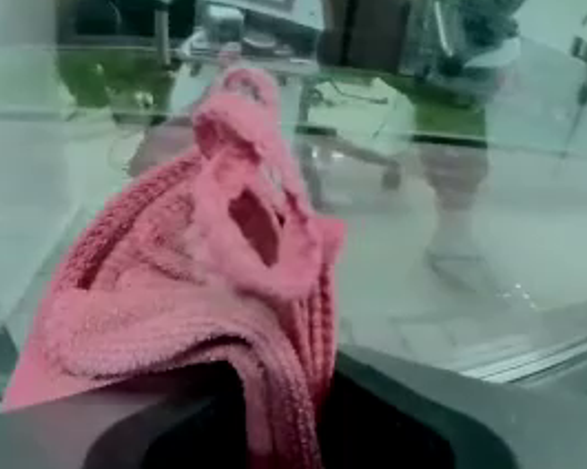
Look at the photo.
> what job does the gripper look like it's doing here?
It looks like it's wiping a glass surface with a cloth.
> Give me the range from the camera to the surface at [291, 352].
8.6 cm
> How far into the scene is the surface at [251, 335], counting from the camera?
8.3 cm
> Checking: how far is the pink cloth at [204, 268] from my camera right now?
8.9 cm
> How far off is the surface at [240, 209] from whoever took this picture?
9.4 cm
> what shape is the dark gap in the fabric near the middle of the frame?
It's a roughly oval opening, narrower at the ends.
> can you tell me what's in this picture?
A bunched-up pink cloth is held between dark gripper fingers against a glass pane, with blurry shapes and a strip of green visible in or through the glass.
